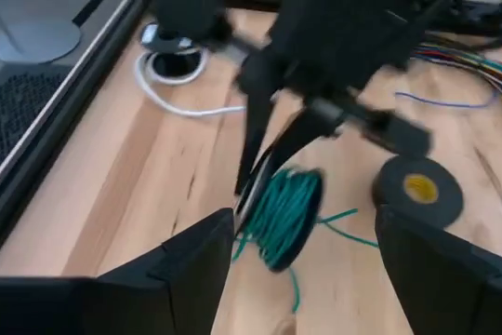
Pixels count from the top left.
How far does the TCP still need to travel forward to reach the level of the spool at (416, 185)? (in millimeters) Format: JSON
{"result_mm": 153}

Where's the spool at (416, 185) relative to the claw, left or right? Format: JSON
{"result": "right"}

